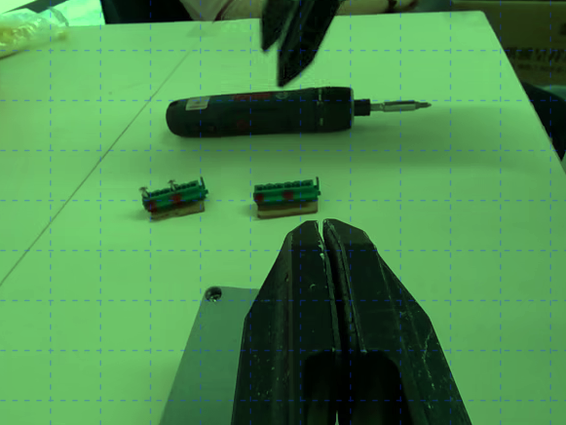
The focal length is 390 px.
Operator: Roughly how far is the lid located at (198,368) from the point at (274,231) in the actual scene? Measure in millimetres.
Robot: 136
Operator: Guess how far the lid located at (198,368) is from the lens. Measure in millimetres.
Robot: 146
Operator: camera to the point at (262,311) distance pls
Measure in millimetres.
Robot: 67
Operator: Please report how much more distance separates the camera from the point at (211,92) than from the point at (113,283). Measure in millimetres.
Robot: 178
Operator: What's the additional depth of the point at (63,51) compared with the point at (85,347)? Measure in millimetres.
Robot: 360
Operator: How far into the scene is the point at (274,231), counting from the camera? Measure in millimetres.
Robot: 271
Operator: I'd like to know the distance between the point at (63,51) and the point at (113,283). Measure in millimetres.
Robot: 499
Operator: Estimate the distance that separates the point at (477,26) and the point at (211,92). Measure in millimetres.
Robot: 377
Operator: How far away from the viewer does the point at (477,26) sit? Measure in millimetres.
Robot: 513
